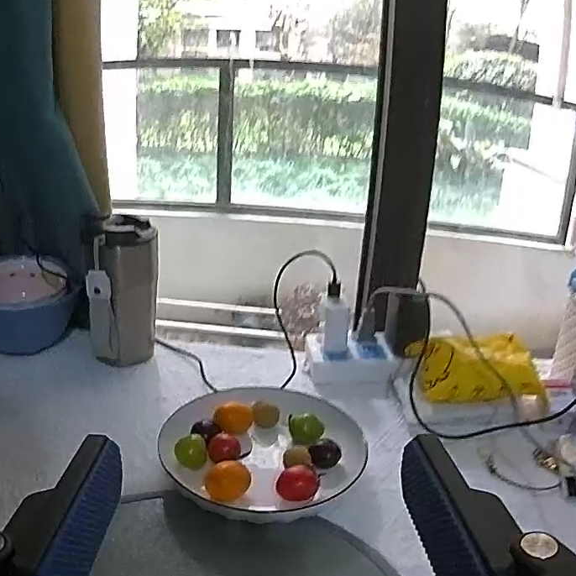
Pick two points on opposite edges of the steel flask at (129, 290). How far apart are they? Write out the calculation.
Physical size: about 8.1 cm
Opposite edges: (84, 290), (157, 290)
Apparent size = 157 - 84 = 73 px
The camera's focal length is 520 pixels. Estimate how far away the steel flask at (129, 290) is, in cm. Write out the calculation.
Distance from the camera = focal length * physical size / apparent size = 520 * 8.1 / 73 = 57.7 cm
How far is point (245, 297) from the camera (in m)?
2.135
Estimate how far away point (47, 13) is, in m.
0.432
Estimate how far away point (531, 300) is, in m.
1.952
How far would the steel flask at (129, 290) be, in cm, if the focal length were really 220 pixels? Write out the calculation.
Distance from the camera = focal length * physical size / apparent size = 220 * 8.1 / 73 = 24.4 cm
